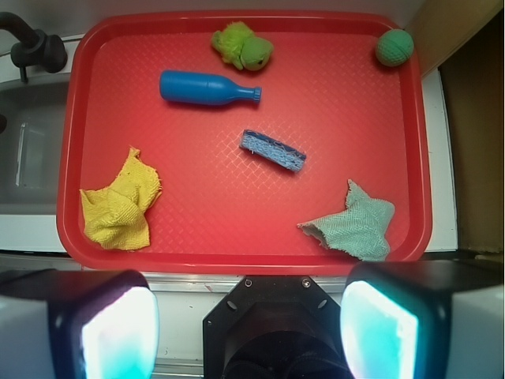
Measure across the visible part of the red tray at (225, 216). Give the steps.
True size ~ 48.5 cm
Opposite edges: (63, 142), (425, 142)
Apparent size = 425 - 63 = 362 px
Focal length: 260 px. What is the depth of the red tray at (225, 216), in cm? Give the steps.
Distance from the camera = focal length * true size / apparent size = 260 * 48.5 / 362 = 34.8 cm
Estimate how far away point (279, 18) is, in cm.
35.3
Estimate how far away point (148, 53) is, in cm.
36.9
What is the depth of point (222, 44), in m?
0.350
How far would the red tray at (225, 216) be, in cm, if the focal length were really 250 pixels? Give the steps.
Distance from the camera = focal length * true size / apparent size = 250 * 48.5 / 362 = 33.5 cm
